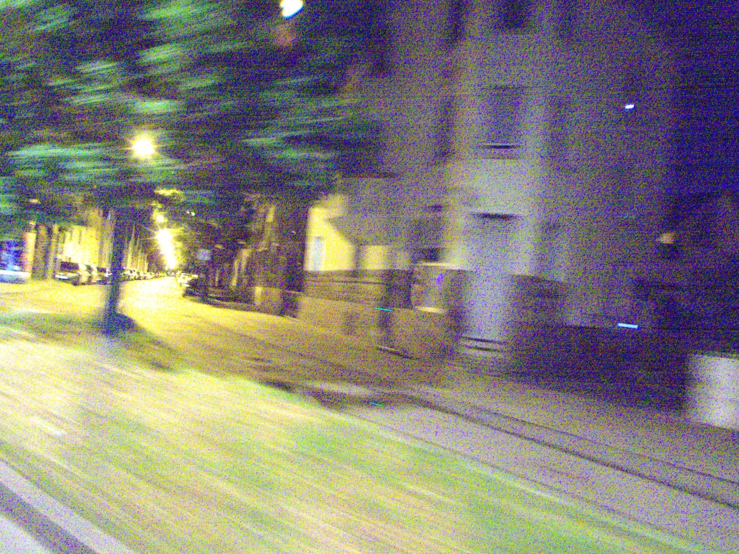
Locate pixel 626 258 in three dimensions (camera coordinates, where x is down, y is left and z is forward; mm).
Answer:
(-518, -7742, 13921)

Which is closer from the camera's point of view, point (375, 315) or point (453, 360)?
point (453, 360)

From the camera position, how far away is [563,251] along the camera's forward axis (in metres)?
11.8

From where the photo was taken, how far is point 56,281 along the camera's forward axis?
2498 centimetres

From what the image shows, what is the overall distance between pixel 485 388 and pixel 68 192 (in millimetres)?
7404

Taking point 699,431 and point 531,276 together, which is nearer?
point 699,431

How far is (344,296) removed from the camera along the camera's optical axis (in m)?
15.9

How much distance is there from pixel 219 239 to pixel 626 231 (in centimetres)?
2055

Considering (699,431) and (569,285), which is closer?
(699,431)

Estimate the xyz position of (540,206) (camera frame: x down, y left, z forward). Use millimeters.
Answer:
(-1612, -4063, 11023)

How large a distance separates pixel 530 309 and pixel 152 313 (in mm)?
13764

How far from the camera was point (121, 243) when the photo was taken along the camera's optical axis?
18.7 feet

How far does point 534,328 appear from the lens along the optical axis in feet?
35.9

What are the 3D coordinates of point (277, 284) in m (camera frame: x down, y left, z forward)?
(0.37, 5.00, 24.62)

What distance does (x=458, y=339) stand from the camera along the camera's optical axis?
11.1 meters

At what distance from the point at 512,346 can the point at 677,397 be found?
13.0 ft

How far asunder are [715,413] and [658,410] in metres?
1.01

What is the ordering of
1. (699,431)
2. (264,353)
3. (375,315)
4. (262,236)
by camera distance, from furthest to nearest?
1. (262,236)
2. (375,315)
3. (264,353)
4. (699,431)

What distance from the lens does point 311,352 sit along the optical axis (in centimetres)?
1129

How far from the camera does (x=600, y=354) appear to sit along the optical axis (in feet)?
42.8

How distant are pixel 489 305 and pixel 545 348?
1.67m

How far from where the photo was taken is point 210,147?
16.2 ft

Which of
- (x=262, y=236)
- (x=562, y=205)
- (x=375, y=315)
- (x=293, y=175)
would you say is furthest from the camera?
(x=262, y=236)
